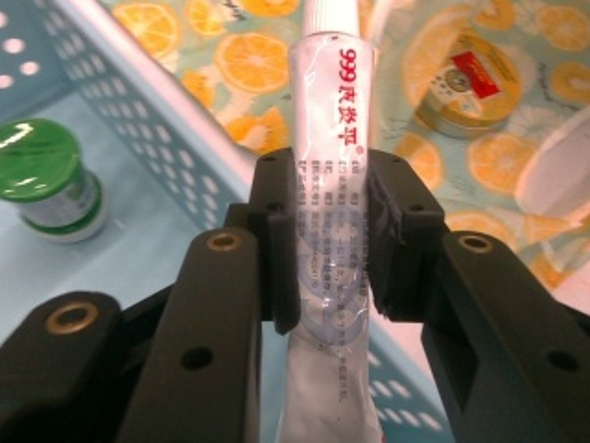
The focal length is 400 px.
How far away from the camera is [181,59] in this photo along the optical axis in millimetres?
255

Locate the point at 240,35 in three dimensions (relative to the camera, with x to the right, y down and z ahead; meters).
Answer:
(-0.036, -0.125, 0.269)

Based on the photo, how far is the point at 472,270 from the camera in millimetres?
70

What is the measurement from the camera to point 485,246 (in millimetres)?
78

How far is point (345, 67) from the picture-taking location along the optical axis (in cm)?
8.3

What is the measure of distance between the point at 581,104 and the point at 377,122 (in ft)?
0.635

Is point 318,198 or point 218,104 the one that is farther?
point 218,104

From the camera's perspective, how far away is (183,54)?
257 millimetres

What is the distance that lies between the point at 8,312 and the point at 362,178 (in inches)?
7.67

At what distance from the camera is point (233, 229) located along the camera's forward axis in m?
0.081

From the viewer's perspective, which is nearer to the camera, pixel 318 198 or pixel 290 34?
pixel 318 198

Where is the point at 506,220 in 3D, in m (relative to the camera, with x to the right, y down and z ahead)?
(0.111, 0.000, 0.208)

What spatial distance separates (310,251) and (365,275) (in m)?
0.016

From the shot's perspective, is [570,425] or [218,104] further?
[218,104]

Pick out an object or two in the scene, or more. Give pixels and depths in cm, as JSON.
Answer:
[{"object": "red label", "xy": [478, 76], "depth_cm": 26.1}, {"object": "white tube", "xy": [329, 176], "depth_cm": 8.5}, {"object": "green lid", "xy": [43, 179], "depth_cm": 16.4}]

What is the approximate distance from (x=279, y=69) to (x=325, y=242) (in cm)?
20.7

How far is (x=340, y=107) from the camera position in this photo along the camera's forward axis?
8.5cm

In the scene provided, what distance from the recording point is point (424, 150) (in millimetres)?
261
